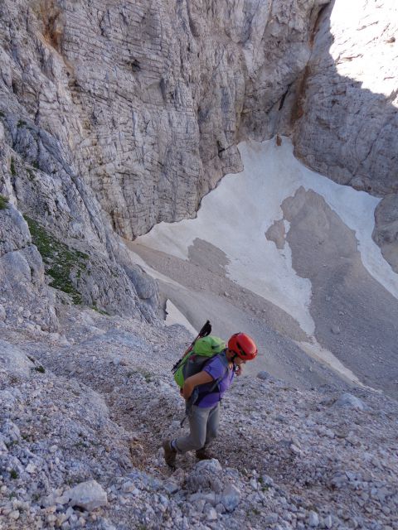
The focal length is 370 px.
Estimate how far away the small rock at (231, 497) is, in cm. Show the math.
Endpoints: (230, 483), (230, 512)
Real size ≈ 38.9 cm
Size in the image = 512 - 483 = 29 px
Depth = focal length · real size / size in the image = 370 · 38.9 / 29 = 496.3 cm
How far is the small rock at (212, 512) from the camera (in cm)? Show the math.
Endpoints: (210, 505), (210, 521)
Real size ≈ 19.4 cm
Size in the image = 521 - 505 = 16 px
Depth = focal length · real size / size in the image = 370 · 19.4 / 16 = 448.6 cm
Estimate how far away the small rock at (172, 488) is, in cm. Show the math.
Endpoints: (163, 487), (180, 487)
Real size ≈ 22.7 cm
Size in the image = 180 - 163 = 17 px
Depth = focal length · real size / size in the image = 370 · 22.7 / 17 = 494.1 cm
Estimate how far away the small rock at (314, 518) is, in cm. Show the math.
Endpoints: (313, 510), (313, 527)
Real size ≈ 22.2 cm
Size in the image = 527 - 510 = 17 px
Depth = focal length · real size / size in the image = 370 · 22.2 / 17 = 483.2 cm
